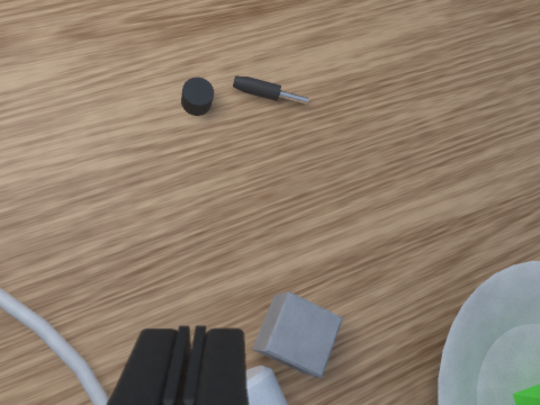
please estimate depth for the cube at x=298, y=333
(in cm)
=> The cube at x=298, y=333 sits about 20.2 cm away.
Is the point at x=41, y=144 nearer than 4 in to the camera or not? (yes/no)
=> no
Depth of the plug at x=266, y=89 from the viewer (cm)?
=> The camera is 25.3 cm from the plug at x=266, y=89.
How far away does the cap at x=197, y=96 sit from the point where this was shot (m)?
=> I'd say 0.238 m.
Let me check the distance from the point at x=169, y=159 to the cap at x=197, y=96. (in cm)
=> Roughly 3.6 cm.
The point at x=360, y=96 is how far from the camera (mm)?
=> Its depth is about 278 mm.
